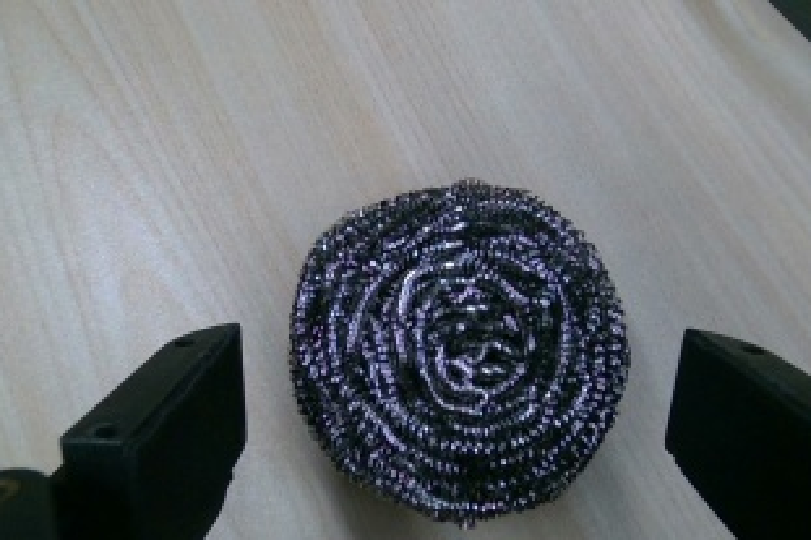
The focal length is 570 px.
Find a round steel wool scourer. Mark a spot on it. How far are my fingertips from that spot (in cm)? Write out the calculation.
Where the fingertips would meet: pixel (445, 345), depth ≈ 11.2 cm
Round steel wool scourer: pixel (460, 340), depth ≈ 9.1 cm
Forward = object depth − fingertip depth = 9.1 − 11.2 = -2.1 cm
Right of the fingertips ≈ 0.1 cm
Down from the fingertips ≈ -0.2 cm
Straight-line distance = √(forward² + right² + down²) = √((-2.1)² + 0.1² + (-0.2)²) = 2.1 cm
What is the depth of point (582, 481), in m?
0.125
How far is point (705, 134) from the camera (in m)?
0.135
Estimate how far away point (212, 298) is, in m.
0.132
